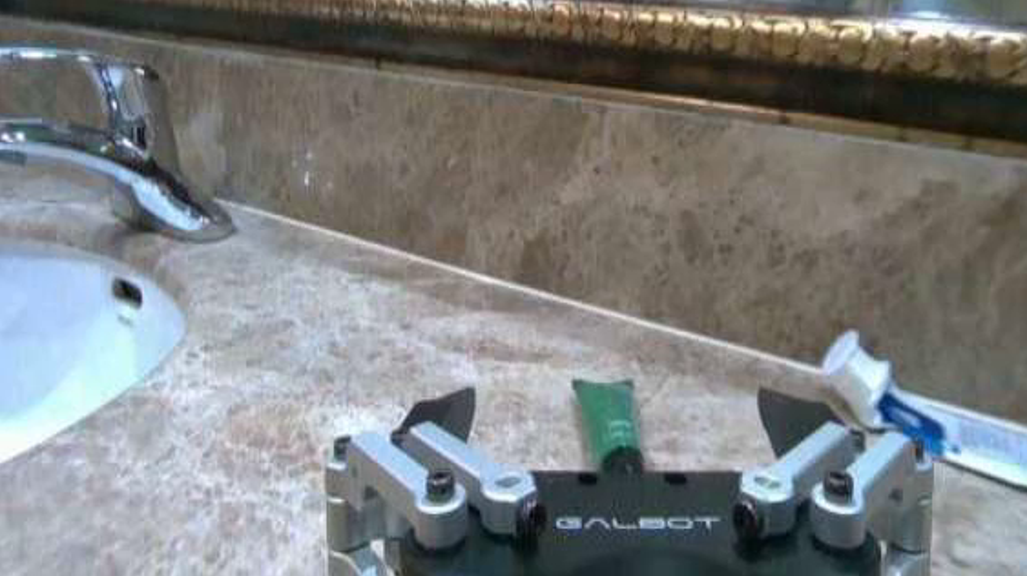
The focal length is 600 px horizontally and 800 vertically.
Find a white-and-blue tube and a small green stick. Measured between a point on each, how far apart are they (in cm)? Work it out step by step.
White-and-blue tube: at (965, 427), depth ≈ 35.4 cm
Small green stick: at (612, 420), depth ≈ 30.9 cm
Offset in the image plane ≈ 21.5 cm
Depth offset = 35.4 - 30.9 = 4.5 cm
Total distance = sqrt(offset in the image plane^2 + depth offset^2) = sqrt(21.5^2 + 4.5^2) = 22.0 cm
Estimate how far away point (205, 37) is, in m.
0.615
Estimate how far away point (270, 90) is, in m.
0.582
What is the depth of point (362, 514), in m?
0.154
